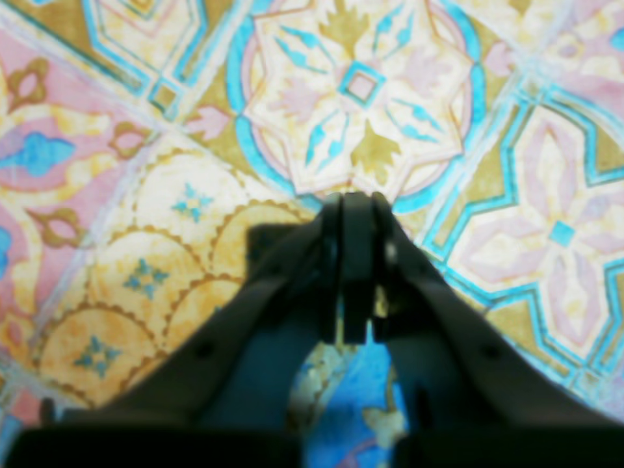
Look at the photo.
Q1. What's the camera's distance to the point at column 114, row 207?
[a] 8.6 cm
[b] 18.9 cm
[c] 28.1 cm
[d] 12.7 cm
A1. d

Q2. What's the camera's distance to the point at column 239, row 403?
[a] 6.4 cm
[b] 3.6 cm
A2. a

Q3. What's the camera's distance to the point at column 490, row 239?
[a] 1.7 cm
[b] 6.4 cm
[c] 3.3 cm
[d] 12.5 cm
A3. d

